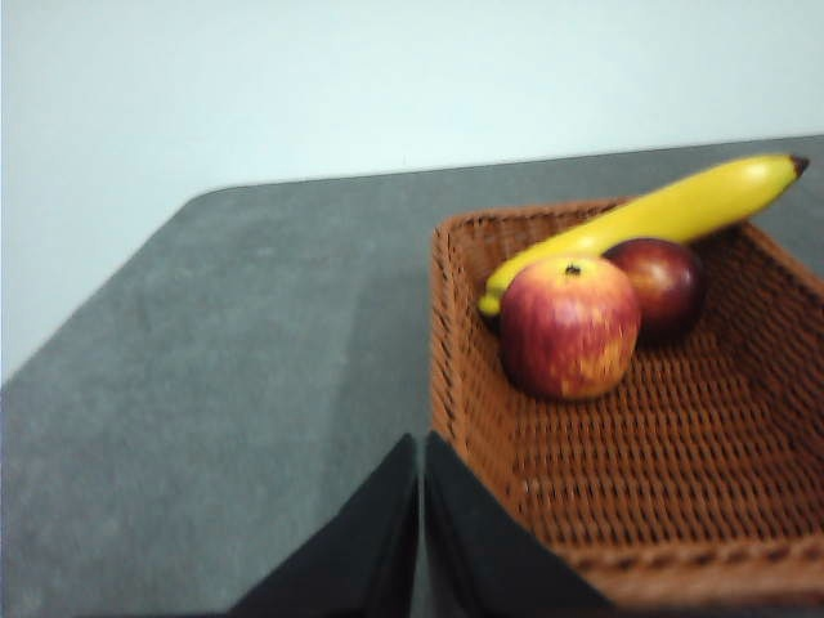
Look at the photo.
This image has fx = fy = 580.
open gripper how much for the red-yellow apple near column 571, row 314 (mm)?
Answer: It's about 66 mm across.
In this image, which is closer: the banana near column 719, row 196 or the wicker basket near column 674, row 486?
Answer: The wicker basket sits closer.
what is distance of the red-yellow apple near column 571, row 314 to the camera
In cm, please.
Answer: About 27.4 cm.
